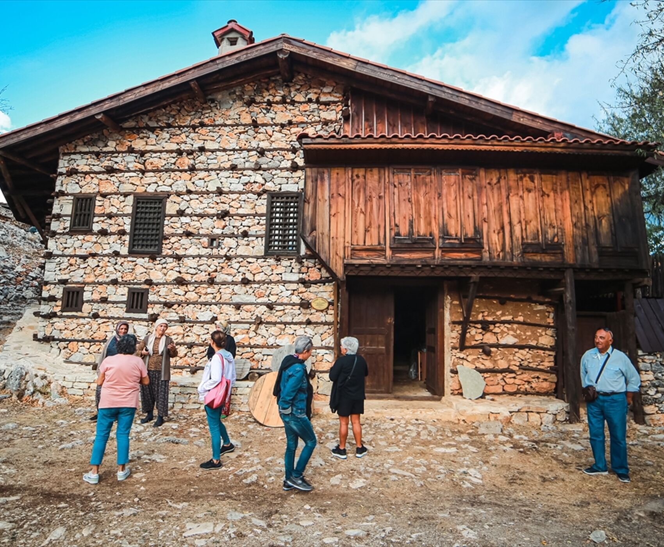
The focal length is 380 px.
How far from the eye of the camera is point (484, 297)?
8727 millimetres

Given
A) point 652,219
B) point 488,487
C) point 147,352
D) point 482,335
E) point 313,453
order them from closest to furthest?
point 488,487 < point 313,453 < point 147,352 < point 482,335 < point 652,219

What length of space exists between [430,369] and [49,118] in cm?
1151

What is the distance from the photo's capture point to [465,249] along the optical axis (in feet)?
25.8

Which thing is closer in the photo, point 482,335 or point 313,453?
point 313,453

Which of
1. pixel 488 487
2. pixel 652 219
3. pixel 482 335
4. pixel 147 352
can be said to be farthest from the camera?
pixel 652 219

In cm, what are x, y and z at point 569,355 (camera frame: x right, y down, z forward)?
(483, 166, 772)

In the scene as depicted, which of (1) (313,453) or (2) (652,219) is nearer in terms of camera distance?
(1) (313,453)

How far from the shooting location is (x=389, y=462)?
19.3ft

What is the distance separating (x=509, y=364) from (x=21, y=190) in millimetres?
14881

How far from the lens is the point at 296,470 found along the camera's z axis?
481 cm

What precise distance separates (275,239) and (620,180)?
307 inches

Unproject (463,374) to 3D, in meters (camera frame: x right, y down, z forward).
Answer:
(2.90, 2.23, 8.38)

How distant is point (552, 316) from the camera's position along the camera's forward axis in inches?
345

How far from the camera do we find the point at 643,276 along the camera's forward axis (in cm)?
777

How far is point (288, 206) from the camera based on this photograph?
380 inches

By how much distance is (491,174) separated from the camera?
813 cm

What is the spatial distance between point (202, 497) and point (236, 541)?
1.12 meters

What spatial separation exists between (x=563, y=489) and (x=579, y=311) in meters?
4.88

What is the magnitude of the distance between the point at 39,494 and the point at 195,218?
658cm

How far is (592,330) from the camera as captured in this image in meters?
8.71

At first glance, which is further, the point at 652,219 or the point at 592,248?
the point at 652,219

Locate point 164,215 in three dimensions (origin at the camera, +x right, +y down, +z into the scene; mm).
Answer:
(-4339, -1494, 9844)
